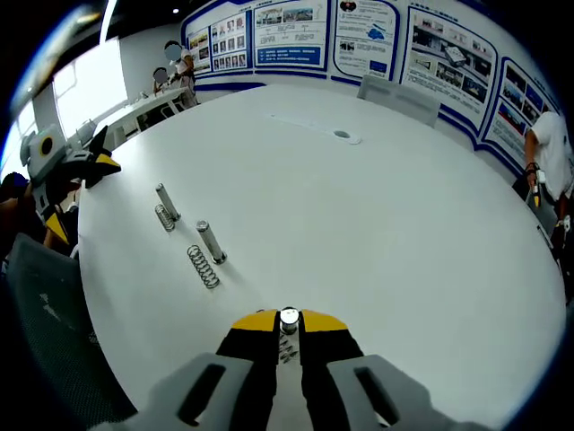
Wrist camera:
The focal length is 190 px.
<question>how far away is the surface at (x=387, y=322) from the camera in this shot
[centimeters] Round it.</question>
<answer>Around 15 cm.</answer>
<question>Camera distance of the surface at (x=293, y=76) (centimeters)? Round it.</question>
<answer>It's roughly 190 cm from the lens.</answer>
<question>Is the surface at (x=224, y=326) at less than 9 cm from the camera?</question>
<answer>Nope.</answer>
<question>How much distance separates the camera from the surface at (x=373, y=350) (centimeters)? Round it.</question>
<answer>I'd say 13 cm.</answer>
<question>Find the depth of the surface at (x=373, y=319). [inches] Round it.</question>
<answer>Close to 6 in.</answer>
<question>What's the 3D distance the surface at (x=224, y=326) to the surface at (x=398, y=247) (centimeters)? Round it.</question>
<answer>That's roughly 21 cm.</answer>
